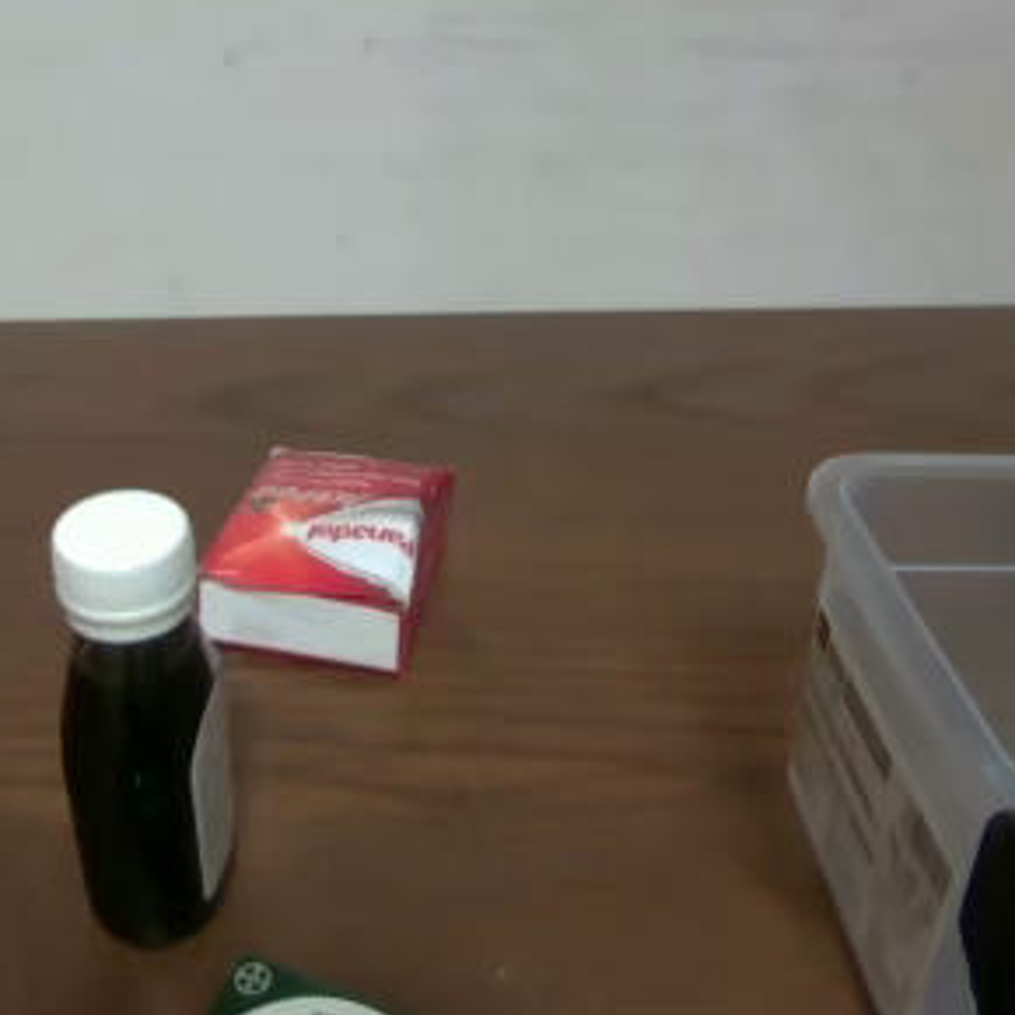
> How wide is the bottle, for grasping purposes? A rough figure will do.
About 4 cm.
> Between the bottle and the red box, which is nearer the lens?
The bottle.
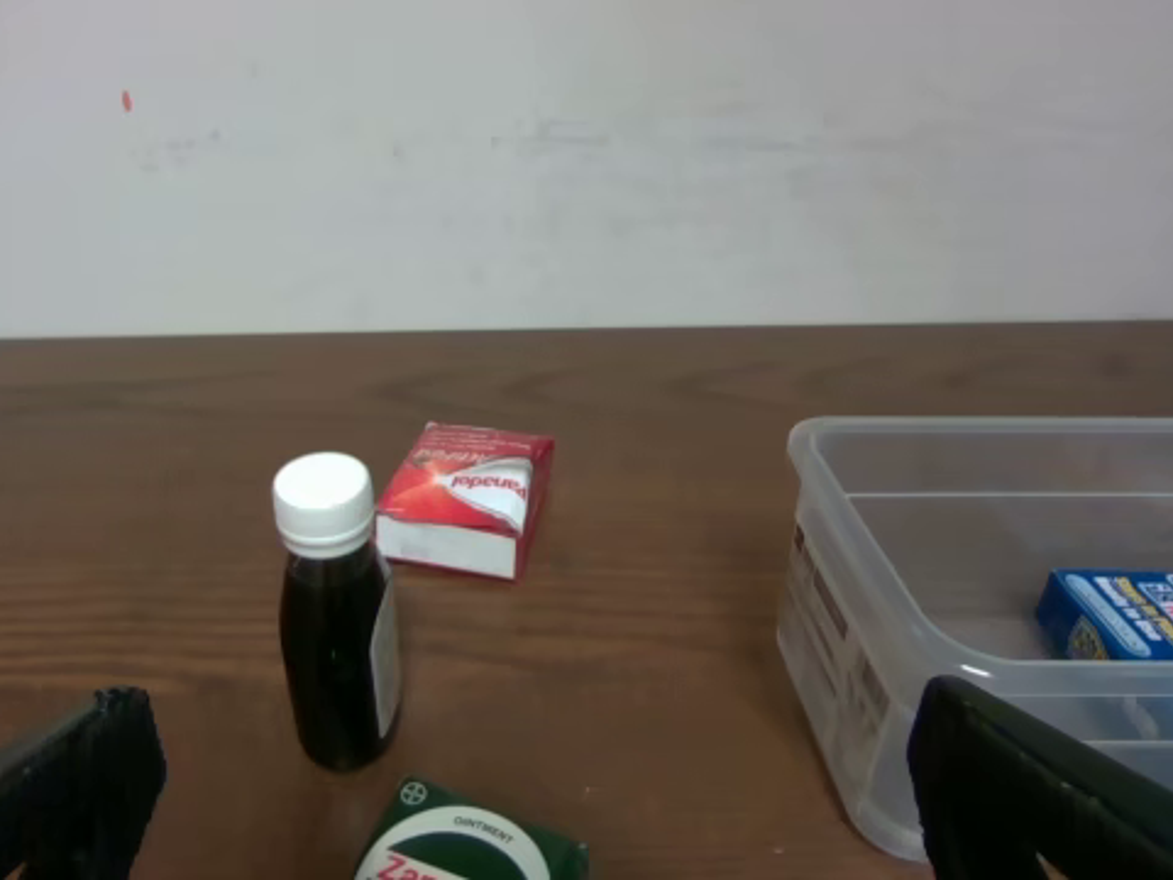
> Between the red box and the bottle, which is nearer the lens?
The bottle.
